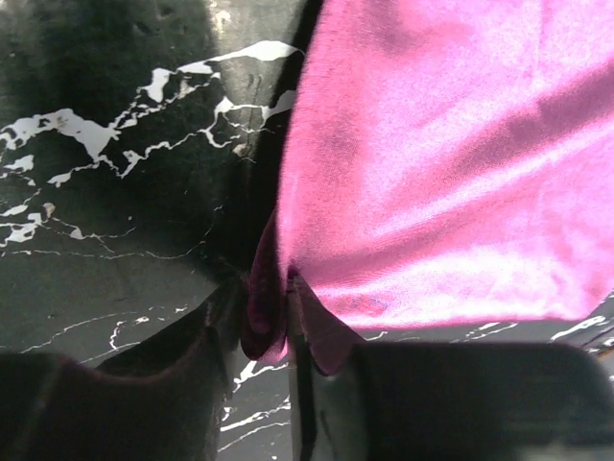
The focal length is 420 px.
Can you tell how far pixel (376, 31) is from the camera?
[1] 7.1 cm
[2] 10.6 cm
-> 2
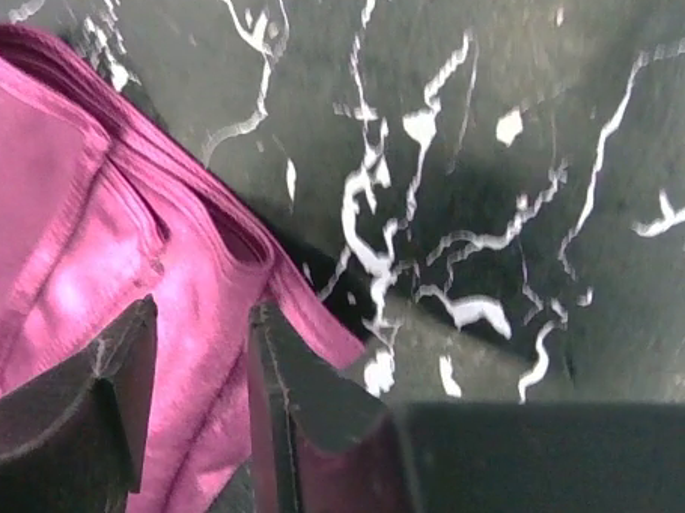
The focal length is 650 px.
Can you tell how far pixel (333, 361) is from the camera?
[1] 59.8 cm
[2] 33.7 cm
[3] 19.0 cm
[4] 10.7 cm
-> 3
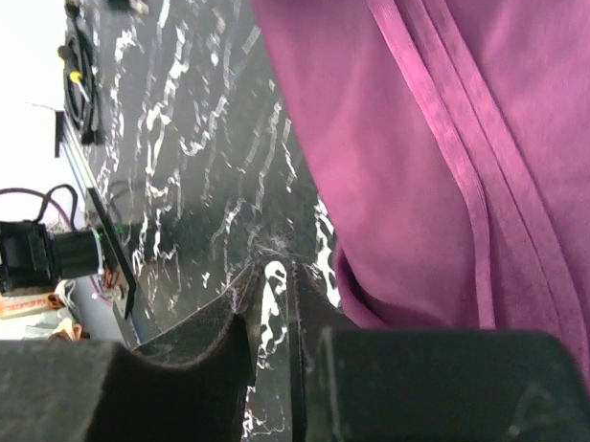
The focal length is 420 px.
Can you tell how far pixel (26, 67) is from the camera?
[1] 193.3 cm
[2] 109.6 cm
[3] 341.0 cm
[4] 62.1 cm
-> 4
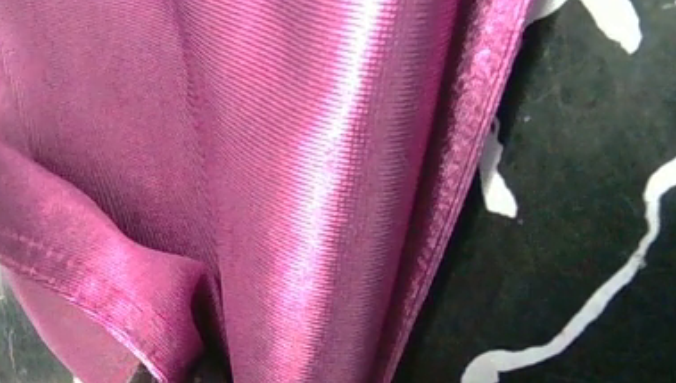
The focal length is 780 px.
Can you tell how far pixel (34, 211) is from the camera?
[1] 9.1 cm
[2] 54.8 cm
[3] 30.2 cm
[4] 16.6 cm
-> 4
